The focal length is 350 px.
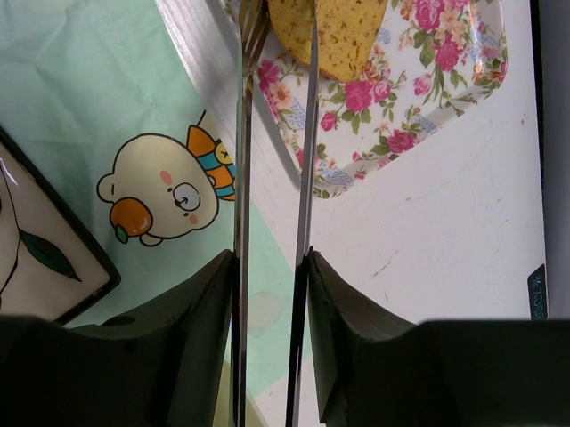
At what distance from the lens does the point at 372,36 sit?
221mm

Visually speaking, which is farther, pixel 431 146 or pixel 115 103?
pixel 431 146

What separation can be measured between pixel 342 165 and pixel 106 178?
0.163m

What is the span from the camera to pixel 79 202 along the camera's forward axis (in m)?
0.199

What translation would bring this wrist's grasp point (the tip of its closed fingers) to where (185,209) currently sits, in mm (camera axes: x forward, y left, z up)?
(78, 59, 23)

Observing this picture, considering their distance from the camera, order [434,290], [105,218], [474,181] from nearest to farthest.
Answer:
[105,218] → [474,181] → [434,290]

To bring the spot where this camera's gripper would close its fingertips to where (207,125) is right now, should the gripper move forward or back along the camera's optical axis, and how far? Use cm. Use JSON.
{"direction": "forward", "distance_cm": 6.9}

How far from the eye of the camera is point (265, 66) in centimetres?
22.1

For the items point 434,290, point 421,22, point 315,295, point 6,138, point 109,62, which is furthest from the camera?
point 434,290

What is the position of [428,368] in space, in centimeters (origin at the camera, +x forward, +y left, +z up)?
(3.3, -1.4, -1.4)

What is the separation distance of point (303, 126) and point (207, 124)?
0.222 feet

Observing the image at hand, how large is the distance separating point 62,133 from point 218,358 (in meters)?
0.155

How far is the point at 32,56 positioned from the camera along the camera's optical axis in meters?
0.172

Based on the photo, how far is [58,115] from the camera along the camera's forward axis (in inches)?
7.22

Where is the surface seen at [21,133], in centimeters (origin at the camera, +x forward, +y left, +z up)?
(17.8, 13.6, 4.4)

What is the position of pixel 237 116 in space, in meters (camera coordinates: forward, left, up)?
(0.217, 0.030, 0.063)

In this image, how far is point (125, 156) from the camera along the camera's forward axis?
203mm

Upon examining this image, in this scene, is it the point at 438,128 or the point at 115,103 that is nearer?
the point at 115,103

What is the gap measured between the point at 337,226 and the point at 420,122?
110 mm

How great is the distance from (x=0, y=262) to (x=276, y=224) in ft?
0.543

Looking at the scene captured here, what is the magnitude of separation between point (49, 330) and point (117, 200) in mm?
189

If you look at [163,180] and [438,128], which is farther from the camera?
[438,128]

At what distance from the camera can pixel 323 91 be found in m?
0.243

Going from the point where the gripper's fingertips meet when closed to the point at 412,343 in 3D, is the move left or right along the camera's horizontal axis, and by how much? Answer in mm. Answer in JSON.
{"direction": "right", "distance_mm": 20}

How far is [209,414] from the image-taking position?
98 millimetres

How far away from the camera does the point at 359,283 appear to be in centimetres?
31.6

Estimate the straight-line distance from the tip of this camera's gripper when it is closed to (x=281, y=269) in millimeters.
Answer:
127
